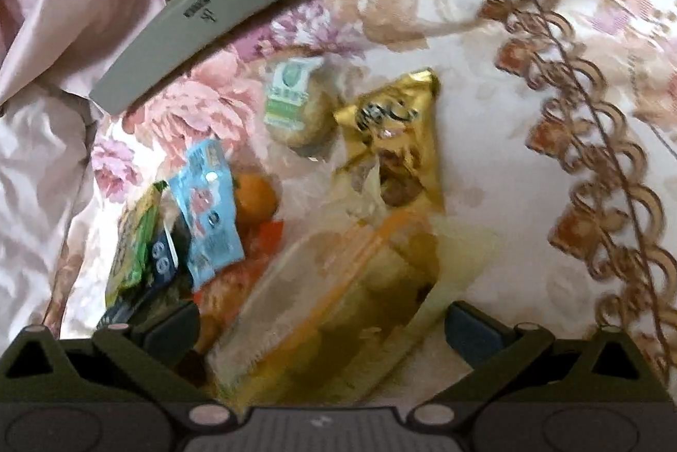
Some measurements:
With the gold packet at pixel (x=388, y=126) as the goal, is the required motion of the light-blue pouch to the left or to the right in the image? right
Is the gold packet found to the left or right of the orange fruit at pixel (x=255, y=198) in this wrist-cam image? right
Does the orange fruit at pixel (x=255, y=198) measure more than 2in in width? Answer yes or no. no
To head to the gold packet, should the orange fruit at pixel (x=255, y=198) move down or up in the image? up
